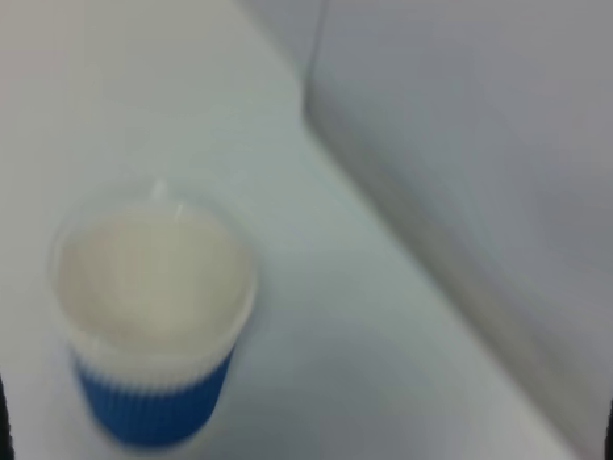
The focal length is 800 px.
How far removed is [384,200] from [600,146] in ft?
0.556

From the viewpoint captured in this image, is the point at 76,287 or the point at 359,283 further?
the point at 359,283

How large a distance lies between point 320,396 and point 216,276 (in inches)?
4.25

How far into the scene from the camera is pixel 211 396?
0.350 meters

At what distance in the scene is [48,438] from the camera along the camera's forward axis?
0.359m

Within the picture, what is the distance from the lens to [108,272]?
1.036 ft

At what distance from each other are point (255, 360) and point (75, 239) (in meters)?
0.123

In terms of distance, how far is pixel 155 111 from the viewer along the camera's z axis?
536 millimetres

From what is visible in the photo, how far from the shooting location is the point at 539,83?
1.348ft

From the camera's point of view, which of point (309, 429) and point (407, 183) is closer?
point (309, 429)

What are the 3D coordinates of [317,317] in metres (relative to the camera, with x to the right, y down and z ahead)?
(0.006, 0.047, 0.430)

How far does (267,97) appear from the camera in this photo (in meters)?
0.572

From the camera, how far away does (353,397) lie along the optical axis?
1.304ft

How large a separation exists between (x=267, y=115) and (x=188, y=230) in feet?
0.777

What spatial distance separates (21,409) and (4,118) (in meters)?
0.215

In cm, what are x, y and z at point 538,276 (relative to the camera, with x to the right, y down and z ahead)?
(13.0, 2.6, 45.4)

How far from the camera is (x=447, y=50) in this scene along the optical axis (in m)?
0.463

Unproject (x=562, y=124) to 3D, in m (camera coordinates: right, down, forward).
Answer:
(0.128, -0.053, 0.406)

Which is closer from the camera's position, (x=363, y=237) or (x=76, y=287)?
(x=76, y=287)

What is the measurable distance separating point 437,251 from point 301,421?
0.163 meters

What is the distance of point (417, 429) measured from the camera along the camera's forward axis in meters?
0.390
